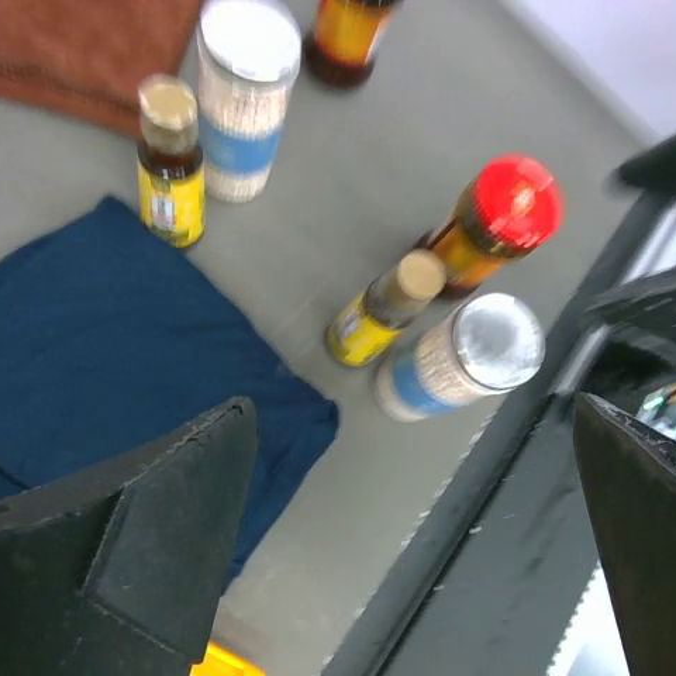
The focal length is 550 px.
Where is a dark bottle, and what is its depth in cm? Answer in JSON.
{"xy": [342, 38], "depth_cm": 44.6}
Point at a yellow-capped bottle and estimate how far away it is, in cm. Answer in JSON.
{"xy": [383, 310], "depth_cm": 33.7}
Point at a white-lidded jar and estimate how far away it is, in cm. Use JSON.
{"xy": [249, 38], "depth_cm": 31.6}
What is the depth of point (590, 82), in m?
0.64
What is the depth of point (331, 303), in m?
0.45
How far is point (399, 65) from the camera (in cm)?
54.1
